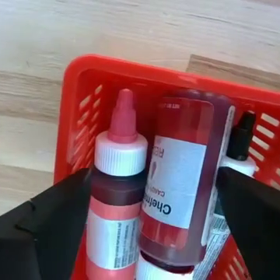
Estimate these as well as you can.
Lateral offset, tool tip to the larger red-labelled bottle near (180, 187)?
right 0.3 in
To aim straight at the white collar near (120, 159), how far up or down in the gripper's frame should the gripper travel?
up 0.3 in
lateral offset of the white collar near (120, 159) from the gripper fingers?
left 0.7 in
